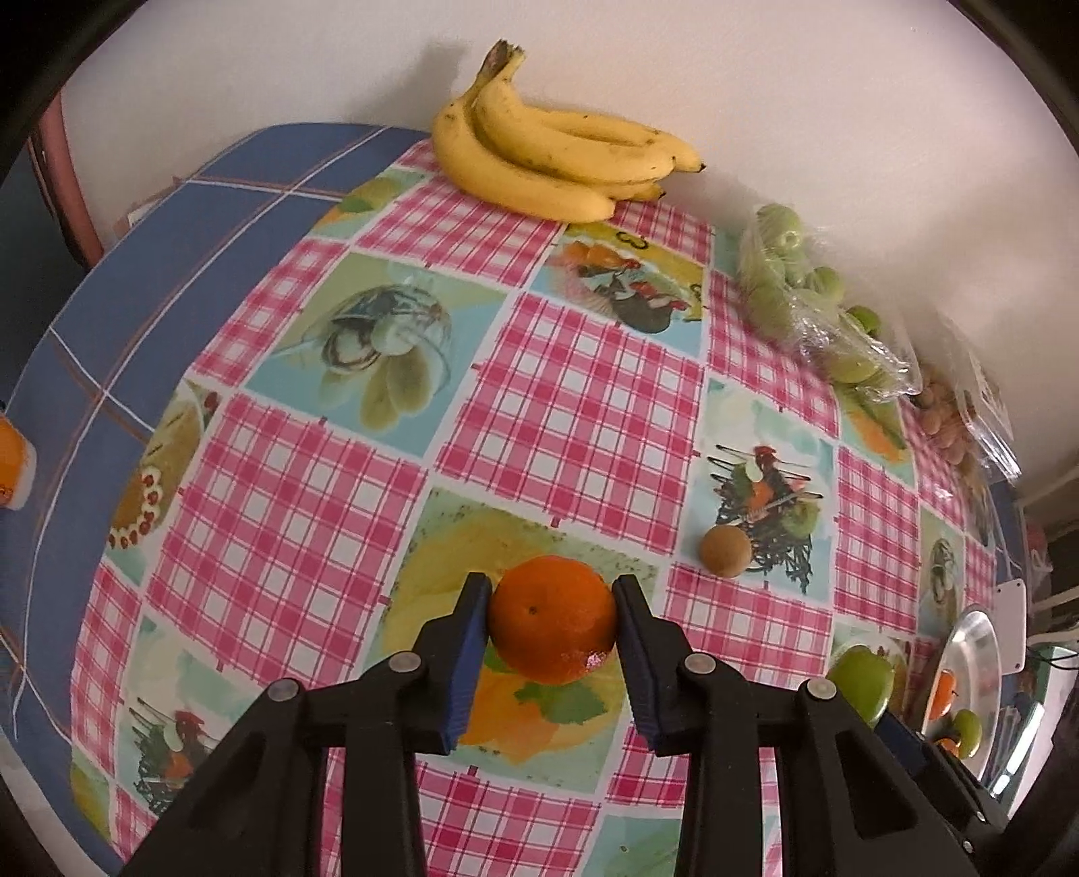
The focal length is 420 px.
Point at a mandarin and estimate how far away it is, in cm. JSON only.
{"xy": [552, 623], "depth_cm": 9.7}
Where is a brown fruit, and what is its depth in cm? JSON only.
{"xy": [725, 549], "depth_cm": 18.0}
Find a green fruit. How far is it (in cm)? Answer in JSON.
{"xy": [863, 677], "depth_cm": 11.9}
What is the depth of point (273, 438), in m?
0.172
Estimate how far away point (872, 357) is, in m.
0.224
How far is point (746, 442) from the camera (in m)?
0.229
